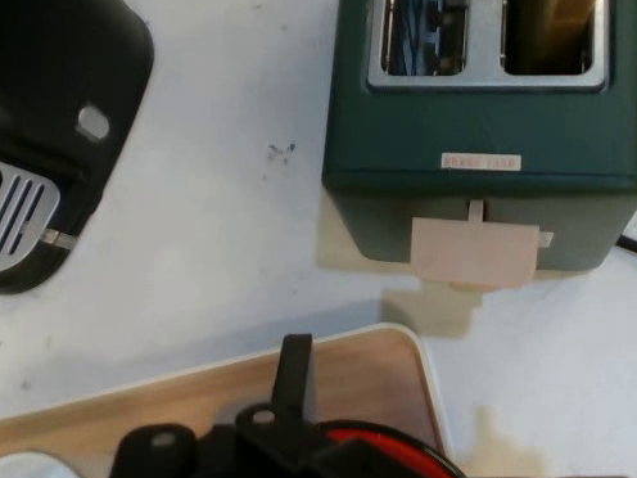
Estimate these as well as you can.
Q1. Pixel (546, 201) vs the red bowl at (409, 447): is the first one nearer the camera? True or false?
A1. true

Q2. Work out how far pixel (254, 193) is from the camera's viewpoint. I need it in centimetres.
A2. 48.9 centimetres

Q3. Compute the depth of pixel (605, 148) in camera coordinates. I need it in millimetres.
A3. 292 millimetres

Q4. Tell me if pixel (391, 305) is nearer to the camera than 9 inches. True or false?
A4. false

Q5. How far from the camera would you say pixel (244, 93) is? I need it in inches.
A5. 20.0 inches

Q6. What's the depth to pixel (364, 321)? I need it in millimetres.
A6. 455 millimetres

